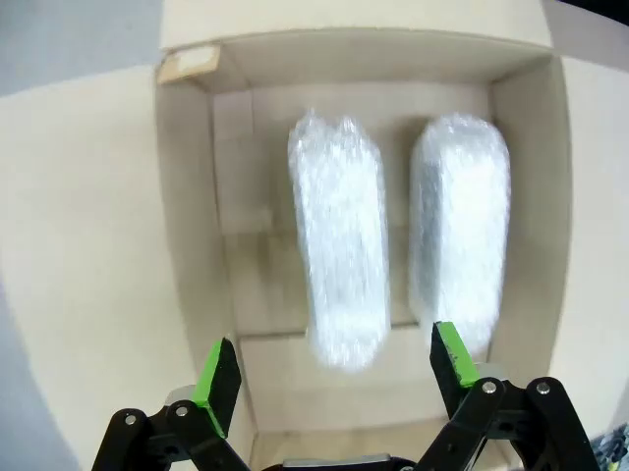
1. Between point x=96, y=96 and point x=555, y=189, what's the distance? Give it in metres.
About 0.295 m.
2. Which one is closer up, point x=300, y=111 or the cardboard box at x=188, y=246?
Looks like the cardboard box at x=188, y=246.
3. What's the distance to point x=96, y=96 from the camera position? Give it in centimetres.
The camera is 16.4 cm from point x=96, y=96.
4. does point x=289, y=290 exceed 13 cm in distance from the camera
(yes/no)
Yes
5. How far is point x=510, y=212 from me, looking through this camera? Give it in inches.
Somewhere near 10.6 in.
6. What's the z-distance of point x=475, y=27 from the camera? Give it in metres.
0.164 m, roughly.
